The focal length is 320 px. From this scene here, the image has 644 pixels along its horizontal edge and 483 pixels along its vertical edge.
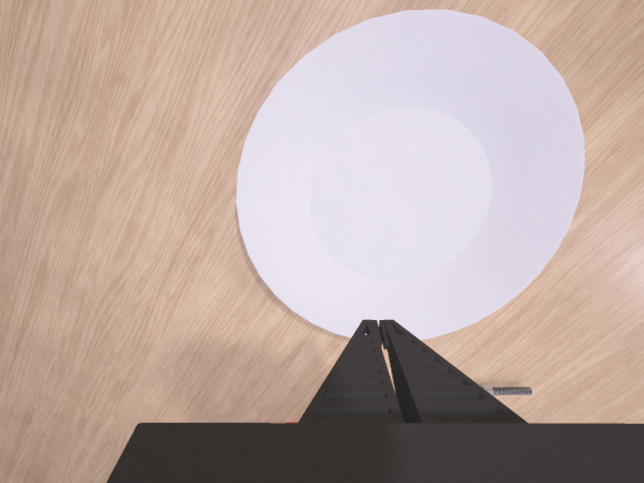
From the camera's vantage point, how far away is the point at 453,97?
0.705 ft

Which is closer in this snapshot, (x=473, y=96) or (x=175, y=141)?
(x=473, y=96)

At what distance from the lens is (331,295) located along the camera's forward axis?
0.278 meters

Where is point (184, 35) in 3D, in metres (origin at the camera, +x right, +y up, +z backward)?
(-0.088, 0.132, -0.207)

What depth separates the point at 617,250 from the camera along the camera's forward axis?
0.894ft

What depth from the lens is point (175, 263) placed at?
0.916ft

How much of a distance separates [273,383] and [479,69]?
1.082ft

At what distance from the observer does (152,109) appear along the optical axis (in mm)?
226

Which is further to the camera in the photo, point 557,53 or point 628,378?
point 628,378

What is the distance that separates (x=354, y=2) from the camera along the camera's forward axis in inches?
7.83

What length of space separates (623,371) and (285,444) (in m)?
0.426

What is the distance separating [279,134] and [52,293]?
258mm

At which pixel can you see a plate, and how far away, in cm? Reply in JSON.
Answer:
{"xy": [411, 173], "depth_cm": 24.1}

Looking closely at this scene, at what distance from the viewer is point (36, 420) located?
0.369m

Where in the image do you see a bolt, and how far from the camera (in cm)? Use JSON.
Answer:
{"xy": [506, 390], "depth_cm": 33.3}

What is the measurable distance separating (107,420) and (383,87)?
44.6 centimetres

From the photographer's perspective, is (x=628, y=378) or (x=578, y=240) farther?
(x=628, y=378)

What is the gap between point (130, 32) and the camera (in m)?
0.206

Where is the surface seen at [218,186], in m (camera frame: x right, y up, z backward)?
(-0.080, 0.042, -0.250)
